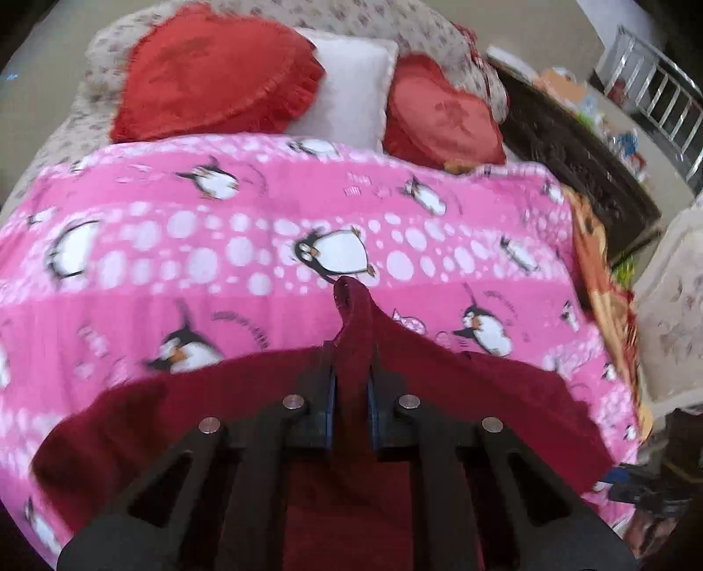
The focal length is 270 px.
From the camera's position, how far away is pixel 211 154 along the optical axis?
0.636ft

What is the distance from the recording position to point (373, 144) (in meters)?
0.549

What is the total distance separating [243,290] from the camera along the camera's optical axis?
14.6 cm

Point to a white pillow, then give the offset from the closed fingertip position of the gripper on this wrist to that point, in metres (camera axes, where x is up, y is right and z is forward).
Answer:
[351,87], offset (0.442, 0.008, 0.311)

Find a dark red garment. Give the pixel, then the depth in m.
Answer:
(473,386), 0.130 m

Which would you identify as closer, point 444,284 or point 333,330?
point 333,330

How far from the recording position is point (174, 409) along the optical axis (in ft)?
0.306

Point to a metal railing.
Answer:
[659,118]

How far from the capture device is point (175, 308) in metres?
0.125

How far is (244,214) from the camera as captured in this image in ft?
0.563

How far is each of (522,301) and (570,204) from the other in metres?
0.332

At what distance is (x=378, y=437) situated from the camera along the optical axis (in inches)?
2.65

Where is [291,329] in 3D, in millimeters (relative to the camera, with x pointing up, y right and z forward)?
(-23, -31, 146)

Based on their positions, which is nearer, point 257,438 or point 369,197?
point 257,438

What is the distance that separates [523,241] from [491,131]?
1.902 ft

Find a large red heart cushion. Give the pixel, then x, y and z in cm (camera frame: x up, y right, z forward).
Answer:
[210, 75], at (34.2, -22.1, 29.2)

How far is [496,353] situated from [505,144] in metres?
1.138

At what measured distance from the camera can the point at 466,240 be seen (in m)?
0.217

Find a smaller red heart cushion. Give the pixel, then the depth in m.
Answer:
[443,118], 0.562 m

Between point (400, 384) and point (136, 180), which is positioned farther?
point (136, 180)

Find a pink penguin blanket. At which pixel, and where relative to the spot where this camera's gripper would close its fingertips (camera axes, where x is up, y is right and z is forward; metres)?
(175,247), offset (0.059, -0.103, 0.007)

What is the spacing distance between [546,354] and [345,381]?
19.6cm

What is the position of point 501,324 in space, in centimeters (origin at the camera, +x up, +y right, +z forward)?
(-2.8, 11.8, 18.2)
